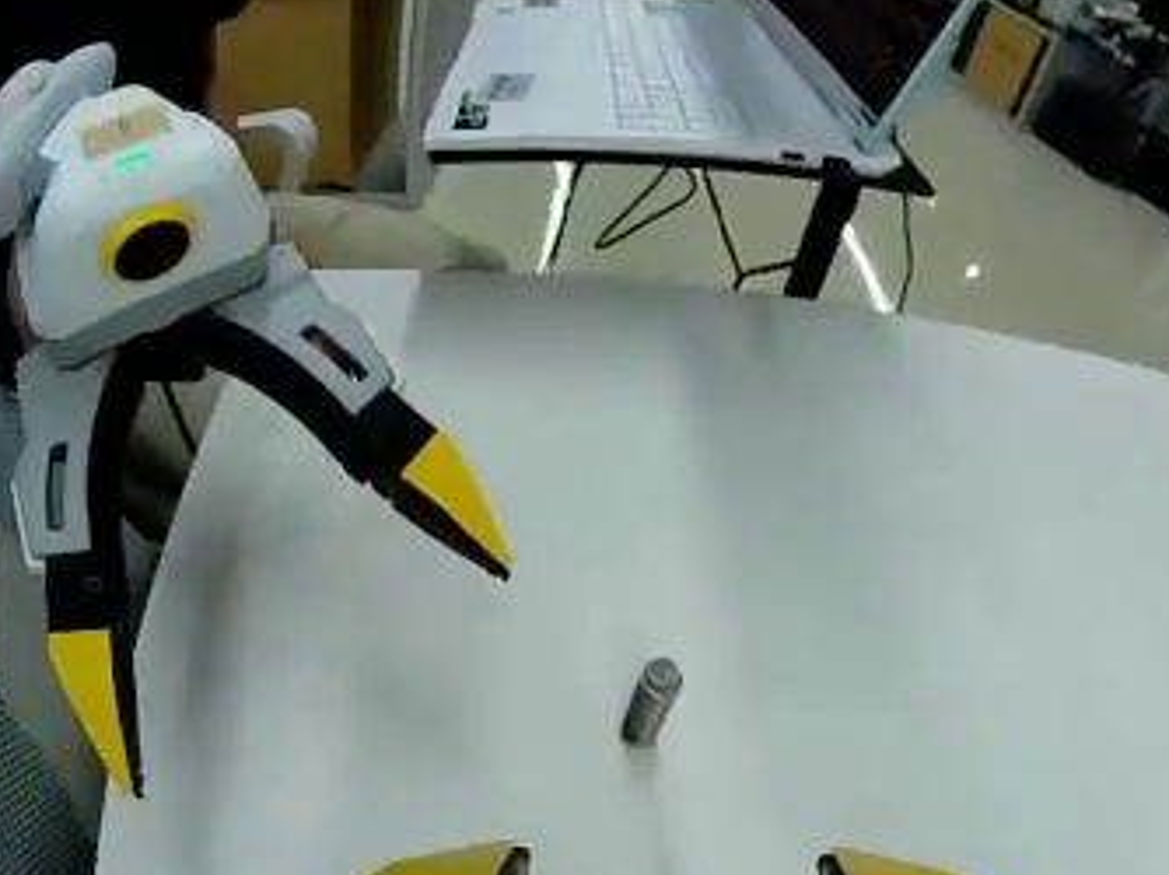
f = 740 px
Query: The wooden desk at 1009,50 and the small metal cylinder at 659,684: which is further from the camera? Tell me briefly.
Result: The wooden desk.
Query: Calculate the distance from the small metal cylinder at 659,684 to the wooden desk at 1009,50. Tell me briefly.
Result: Best guess: 202.3 inches.
